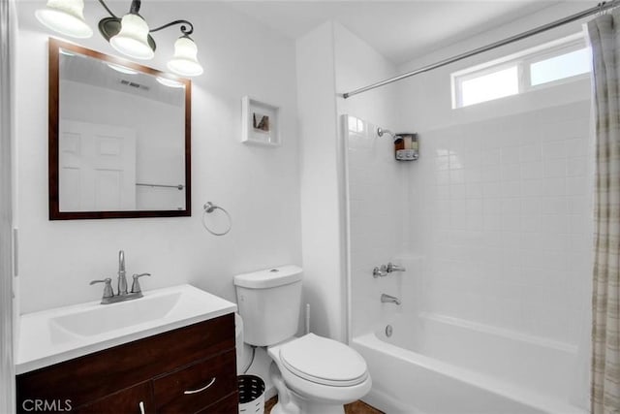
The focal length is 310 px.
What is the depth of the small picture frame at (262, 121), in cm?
199.1
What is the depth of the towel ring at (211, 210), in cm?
175.6
